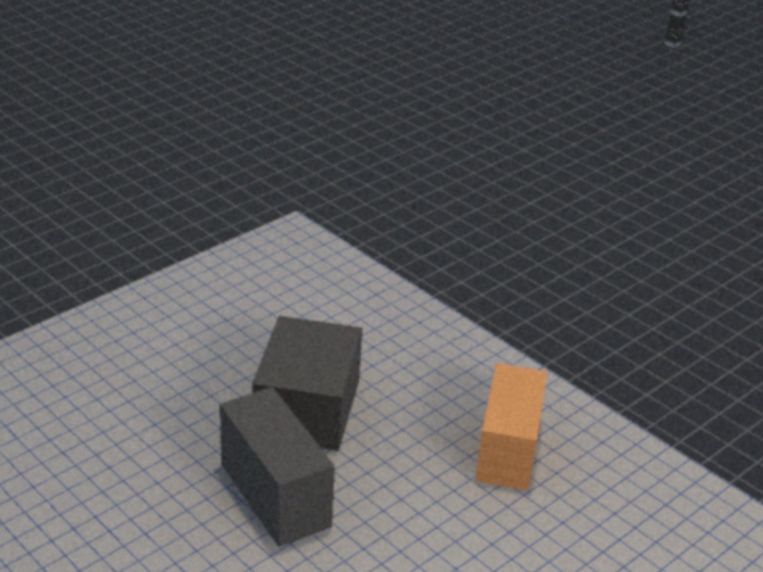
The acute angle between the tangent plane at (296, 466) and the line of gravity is 90°.
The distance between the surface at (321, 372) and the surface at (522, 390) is 15 cm.
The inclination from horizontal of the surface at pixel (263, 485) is 90°.
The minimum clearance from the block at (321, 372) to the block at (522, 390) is 10 cm.
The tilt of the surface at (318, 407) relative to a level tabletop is 90°.
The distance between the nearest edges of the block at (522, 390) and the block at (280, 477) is 12 cm.
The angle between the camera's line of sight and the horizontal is 35°.
